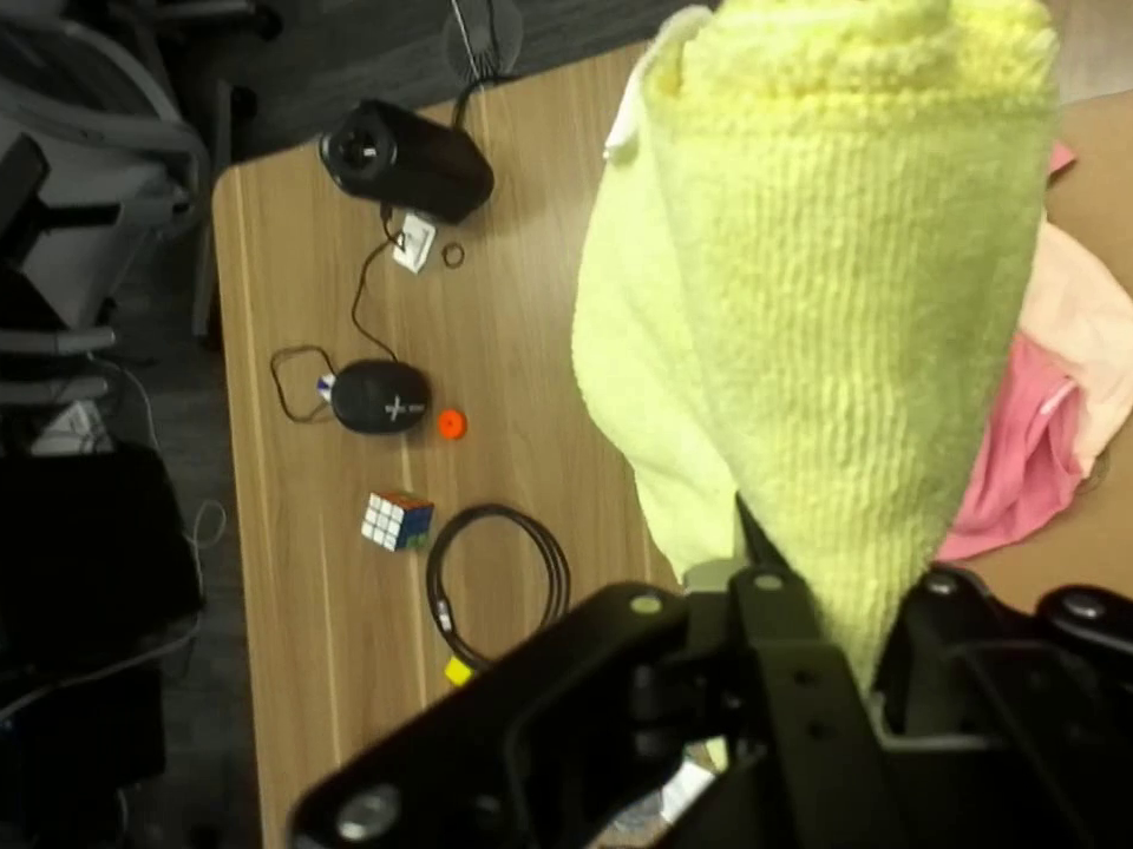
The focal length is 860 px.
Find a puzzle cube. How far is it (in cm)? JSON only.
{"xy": [397, 521], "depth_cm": 108.3}
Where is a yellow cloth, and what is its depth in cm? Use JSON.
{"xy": [845, 296], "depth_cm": 11.9}
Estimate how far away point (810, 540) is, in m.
0.134
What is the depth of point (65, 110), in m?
1.536
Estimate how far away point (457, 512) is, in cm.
111.2
